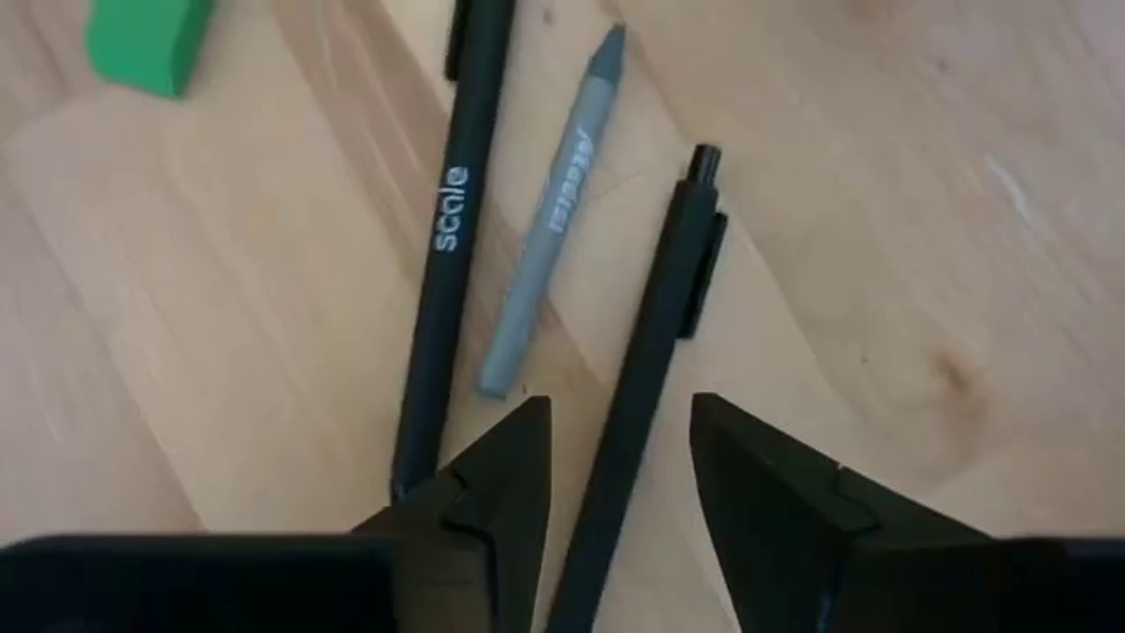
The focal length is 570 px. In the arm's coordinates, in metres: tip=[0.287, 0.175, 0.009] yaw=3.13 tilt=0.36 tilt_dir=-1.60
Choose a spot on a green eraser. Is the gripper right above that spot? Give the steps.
Green eraser: at (152, 41)
Going straight down, the gripper lands at: (613, 405)
Offset right in the picture ≈ -0.103 m
Offset up in the picture ≈ 0.080 m
Picture right, in the arm's axes = (cos(yaw), sin(yaw)) = (cos(3.13), sin(3.13)) = (-1.000, 0.012)
Picture up, in the arm's axes = (-sin(yaw), cos(yaw)) = (-0.012, -1.000)
Move = offset right × picture right + offset up × picture up = -0.103 × (-1.000, 0.012) + 0.080 × (-0.012, -1.000) = (0.102, -0.081) m
New position = tip + move = (0.287, 0.175) + (0.102, -0.081) = (0.389, 0.094) m
Length of the move = √(0.102² + (-0.081)²) = 0.130 m
Lined up (within 0.02 m)? 0.130 ≥ 0.02, so no
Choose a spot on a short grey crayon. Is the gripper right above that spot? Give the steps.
Short grey crayon: at (554, 210)
Going straight down, the gripper lands at: (613, 405)
Offset right in the picture ≈ -0.013 m
Offset up in the picture ≈ 0.042 m
Picture right, in the arm's axes = (cos(yaw), sin(yaw)) = (cos(3.13), sin(3.13)) = (-1.000, 0.012)
Picture up, in the arm's axes = (-sin(yaw), cos(yaw)) = (-0.012, -1.000)
Move = offset right × picture right + offset up × picture up = -0.013 × (-1.000, 0.012) + 0.042 × (-0.012, -1.000) = (0.012, -0.042) m
New position = tip + move = (0.287, 0.175) + (0.012, -0.042) = (0.299, 0.133) m
Length of the move = √(0.012² + (-0.042)²) = 0.044 m
Lined up (within 0.02 m)? 0.044 ≥ 0.02, so no
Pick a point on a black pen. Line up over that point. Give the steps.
Black pen: at (660, 334)
Going straight down, the gripper lands at: (613, 405)
Offset right in the picture ≈ 0.010 m
Offset up in the picture ≈ 0.015 m
Picture right, in the arm's axes = (cos(yaw), sin(yaw)) = (cos(3.13), sin(3.13)) = (-1.000, 0.012)
Picture up, in the arm's axes = (-sin(yaw), cos(yaw)) = (-0.012, -1.000)
Move = offset right × picture right + offset up × picture up = 0.010 × (-1.000, 0.012) + 0.015 × (-0.012, -1.000) = (-0.010, -0.015) m
New position = tip + move = (0.287, 0.175) + (-0.010, -0.015) = (0.277, 0.160) m
Length of the move = √((-0.010)² + (-0.015)²) = 0.018 m
Lined up before the move (within 0.02 m)? 0.018 < 0.02, so yes
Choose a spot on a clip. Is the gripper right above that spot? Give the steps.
Clip: at (707, 273)
Going straight down, the gripper lands at: (613, 405)
Offset right in the picture ≈ 0.021 m
Offset up in the picture ≈ 0.028 m
Picture right, in the arm's axes = (cos(yaw), sin(yaw)) = (cos(3.13), sin(3.13)) = (-1.000, 0.012)
Picture up, in the arm's axes = (-sin(yaw), cos(yaw)) = (-0.012, -1.000)
Move = offset right × picture right + offset up × picture up = 0.021 × (-1.000, 0.012) + 0.028 × (-0.012, -1.000) = (-0.021, -0.028) m
New position = tip + move = (0.287, 0.175) + (-0.021, -0.028) = (0.266, 0.147) m
Length of the move = √((-0.021)² + (-0.028)²) = 0.035 m
Lined up (within 0.02 m)? 0.035 ≥ 0.02, so no
